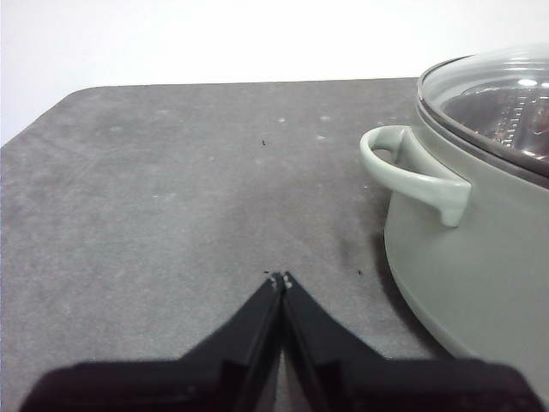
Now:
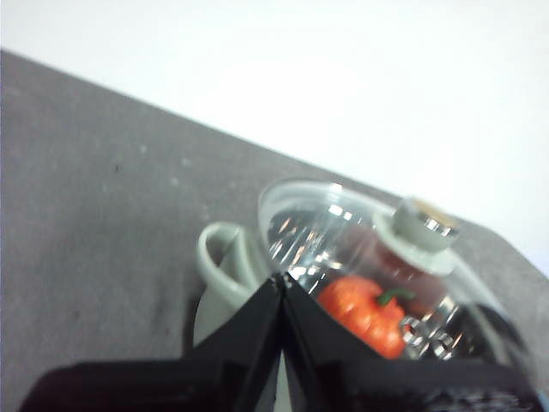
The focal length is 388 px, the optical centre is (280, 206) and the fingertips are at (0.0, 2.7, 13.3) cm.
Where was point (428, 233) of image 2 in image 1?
out of view
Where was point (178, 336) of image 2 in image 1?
[373, 274]
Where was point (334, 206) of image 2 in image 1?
[523, 76]
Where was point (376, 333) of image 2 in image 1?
out of view
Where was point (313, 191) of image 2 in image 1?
[487, 65]
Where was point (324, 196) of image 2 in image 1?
[506, 67]
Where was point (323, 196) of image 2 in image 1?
[505, 68]
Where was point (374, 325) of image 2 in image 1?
out of view
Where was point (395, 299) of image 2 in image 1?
out of view
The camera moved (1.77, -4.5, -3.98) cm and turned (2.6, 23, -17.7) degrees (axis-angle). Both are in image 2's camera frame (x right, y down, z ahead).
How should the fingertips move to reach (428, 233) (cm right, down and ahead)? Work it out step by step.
Same point in image 1: out of view, so can't triangulate
Depth by eye: about 26.9 cm
Right of the camera = (x - centre x) * depth / focal length = (428 - 280) * 26.9 / 388 = 10.3 cm
Down from the camera = (y - centre y) * depth / focal length = (233 - 206) * 26.9 / 388 = 1.9 cm
Offset = (right, down, depth) - fingertips = (10.3, 1.9, 26.9) - (0.0, 2.7, 13.3) = (10.3, -0.8, 13.6) cm
Is that point where the fingertips would close? no
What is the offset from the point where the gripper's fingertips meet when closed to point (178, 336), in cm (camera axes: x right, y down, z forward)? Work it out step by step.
Same point in image 1: (373, 274)
Lens distortion: small
Without the rotation = (373, 274) rotated by (-2.6, -23, 17.7) degrees = (189, 293)
Shift in y = 293 - 336 = -43 px
Pixels from centre = 293 - 206 = 87 px
Depth = (focal length * move down - pixels from centre * move ahead) / shift = (388 * (-4.5) - 87 * (-3.98)) / (-43) = (-1746 - (-346.26)) / (-43) = -1399.74 / (-43) = 32.6 cm
Right of the camera = (x - centre x) * depth / focal length = (178 - 280) * 32.6 / 388 = -8.6 cm
Down from the camera = (y - centre y) * depth / focal length = (336 - 206) * 32.6 / 388 = 10.9 cm
Offset = (right, down, depth) - fingertips = (-8.6, 10.9, 32.6) - (0.0, 2.7, 13.3) = (-8.6, 8.2, 19.3) cm
Is that point where the fingertips would close? no
